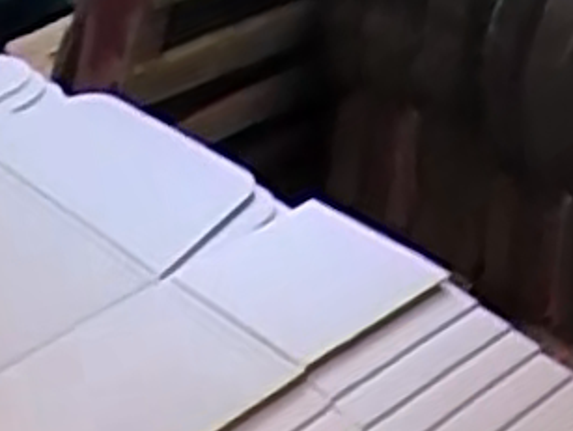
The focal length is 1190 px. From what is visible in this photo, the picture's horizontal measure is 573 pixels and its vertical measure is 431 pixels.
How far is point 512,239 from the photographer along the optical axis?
1.337 metres

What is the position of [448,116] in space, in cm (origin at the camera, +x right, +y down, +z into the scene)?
(17.9, -10.9, 132.2)

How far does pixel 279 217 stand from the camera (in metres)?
0.897

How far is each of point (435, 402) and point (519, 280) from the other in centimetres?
65.3

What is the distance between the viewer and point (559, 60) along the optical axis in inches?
45.34

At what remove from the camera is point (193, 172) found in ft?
2.886

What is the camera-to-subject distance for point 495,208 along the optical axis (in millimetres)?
1330

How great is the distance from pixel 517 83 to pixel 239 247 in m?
0.472

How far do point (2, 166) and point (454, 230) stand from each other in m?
0.612

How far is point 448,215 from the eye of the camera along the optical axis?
1.386 m

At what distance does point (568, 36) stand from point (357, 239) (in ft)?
1.301

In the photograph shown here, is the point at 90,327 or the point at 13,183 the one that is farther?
the point at 13,183

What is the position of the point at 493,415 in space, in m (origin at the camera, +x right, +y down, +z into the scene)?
(0.123, 0.119, 0.725)

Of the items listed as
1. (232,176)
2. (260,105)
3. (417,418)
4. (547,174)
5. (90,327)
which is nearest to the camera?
(417,418)

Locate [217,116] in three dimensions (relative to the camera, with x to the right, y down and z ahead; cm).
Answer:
(-9.0, -12.9, 155.4)

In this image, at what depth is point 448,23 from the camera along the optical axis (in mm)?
1277

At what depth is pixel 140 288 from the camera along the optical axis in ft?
2.694

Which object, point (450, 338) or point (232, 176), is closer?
point (450, 338)

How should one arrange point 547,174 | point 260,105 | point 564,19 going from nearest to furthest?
point 564,19 → point 547,174 → point 260,105

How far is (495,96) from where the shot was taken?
1.250 metres

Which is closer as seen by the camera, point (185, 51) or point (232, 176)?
point (232, 176)

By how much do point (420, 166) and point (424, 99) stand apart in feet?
0.276

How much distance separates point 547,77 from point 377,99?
0.804ft
